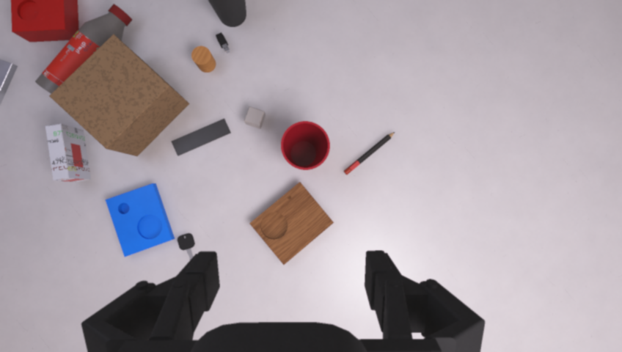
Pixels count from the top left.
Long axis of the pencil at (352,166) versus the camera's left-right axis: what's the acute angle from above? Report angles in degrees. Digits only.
39
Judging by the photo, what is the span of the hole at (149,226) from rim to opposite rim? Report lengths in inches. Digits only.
1.5
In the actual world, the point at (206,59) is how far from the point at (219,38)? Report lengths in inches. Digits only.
2.0
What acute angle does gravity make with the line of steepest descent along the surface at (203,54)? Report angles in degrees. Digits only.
90
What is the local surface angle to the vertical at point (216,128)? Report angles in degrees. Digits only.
90
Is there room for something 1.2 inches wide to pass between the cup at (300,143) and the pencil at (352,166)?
yep
